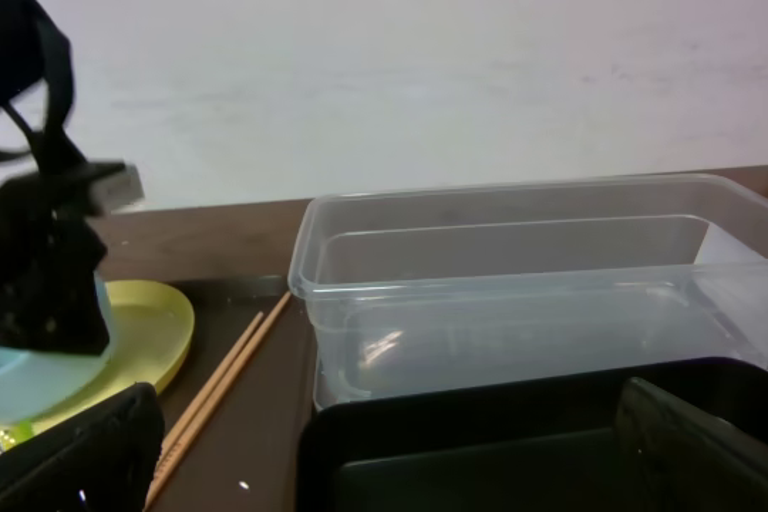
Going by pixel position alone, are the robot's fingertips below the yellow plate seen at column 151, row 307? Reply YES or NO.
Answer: YES
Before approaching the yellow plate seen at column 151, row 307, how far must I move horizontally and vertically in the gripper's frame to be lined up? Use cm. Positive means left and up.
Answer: 20.1, -13.7
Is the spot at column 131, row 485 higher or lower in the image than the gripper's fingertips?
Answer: lower
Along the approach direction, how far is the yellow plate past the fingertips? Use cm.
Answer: 27.1
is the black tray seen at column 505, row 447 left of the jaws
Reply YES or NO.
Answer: NO
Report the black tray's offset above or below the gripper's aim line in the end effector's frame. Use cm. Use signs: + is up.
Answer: -14.1
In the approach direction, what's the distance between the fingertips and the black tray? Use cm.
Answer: 12.5
